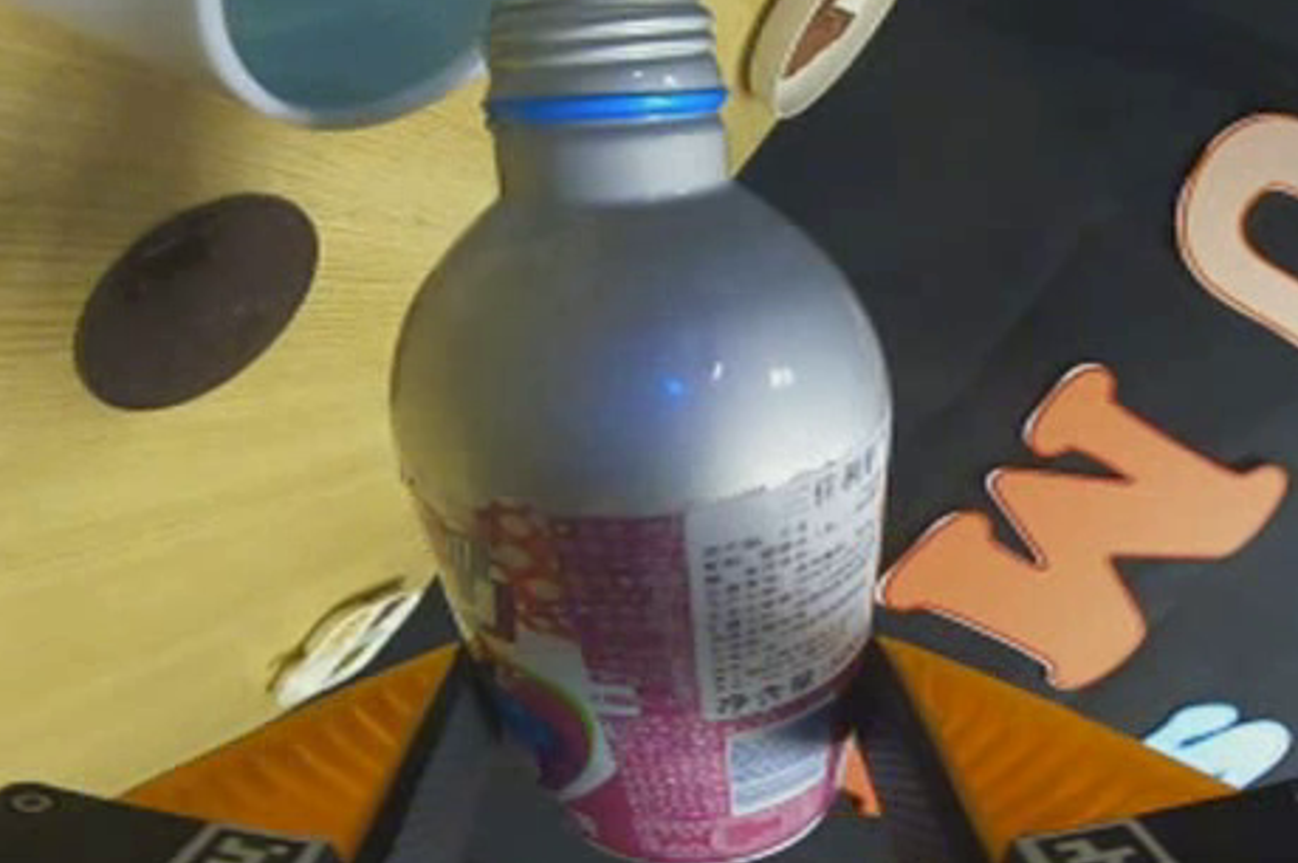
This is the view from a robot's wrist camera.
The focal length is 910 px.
Input: Need the farther of the dark round coaster and the bottle from the camera.
Output: dark round coaster
Input: Could you tell me the width of the bottle? Answer in millimeters. Leave out the unit.
Output: 63
